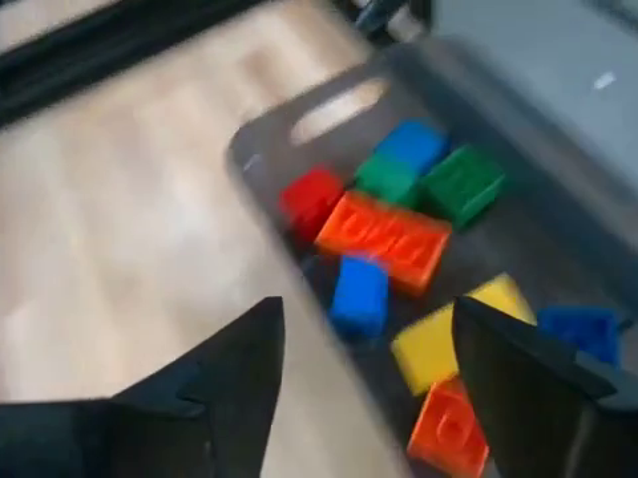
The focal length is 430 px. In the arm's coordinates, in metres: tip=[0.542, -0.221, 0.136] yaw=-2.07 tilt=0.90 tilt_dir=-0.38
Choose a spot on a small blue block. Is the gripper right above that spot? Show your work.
Small blue block: at (358, 310)
Spot straight below the gripper: (390, 403)
Offset right in the image ~ -0.011 m
Offset up in the image ~ 0.034 m
Image right, in the arm's axes = (cos(yaw), sin(yaw)) = (cos(-2.07), sin(-2.07)) = (-0.479, -0.878)
Image up, in the arm's axes = (-sin(yaw), cos(yaw)) = (0.878, -0.479)
Move = offset right * image right + offset up * image up = -0.011 * (-0.479, -0.878) + 0.034 * (0.878, -0.479) = (0.035, -0.007) m
New position = tip + move = (0.542, -0.221) + (0.035, -0.007) = (0.577, -0.228) m
Length of the move = sqrt(0.035**2 + (-0.007)**2) = 0.036 m
Lined up (within 0.02 m)? 0.036 >= 0.02, so no
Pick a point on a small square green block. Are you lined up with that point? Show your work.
Small square green block: at (461, 185)
Spot straight below the gripper: (390, 403)
Offset right in the image ~ 0.049 m
Offset up in the image ~ 0.115 m
Image right, in the arm's axes = (cos(yaw), sin(yaw)) = (cos(-2.07), sin(-2.07)) = (-0.479, -0.878)
Image up, in the arm's axes = (-sin(yaw), cos(yaw)) = (0.878, -0.479)
Move = offset right * image right + offset up * image up = 0.049 * (-0.479, -0.878) + 0.115 * (0.878, -0.479) = (0.077, -0.098) m
New position = tip + move = (0.542, -0.221) + (0.077, -0.098) = (0.619, -0.319) m
Length of the move = sqrt(0.077**2 + (-0.098)**2) = 0.125 m
Lined up (within 0.02 m)? 0.125 >= 0.02, so no
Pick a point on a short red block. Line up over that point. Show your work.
Short red block: at (311, 197)
Spot straight below the gripper: (390, 403)
Offset right in the image ~ -0.037 m
Offset up in the image ~ 0.106 m
Image right, in the arm's axes = (cos(yaw), sin(yaw)) = (cos(-2.07), sin(-2.07)) = (-0.479, -0.878)
Image up, in the arm's axes = (-sin(yaw), cos(yaw)) = (0.878, -0.479)
Move = offset right * image right + offset up * image up = -0.037 * (-0.479, -0.878) + 0.106 * (0.878, -0.479) = (0.111, -0.018) m
New position = tip + move = (0.542, -0.221) + (0.111, -0.018) = (0.653, -0.239) m
Length of the move = sqrt(0.111**2 + (-0.018)**2) = 0.112 m
Lined up already (within 0.02 m)? 0.112 >= 0.02, so no
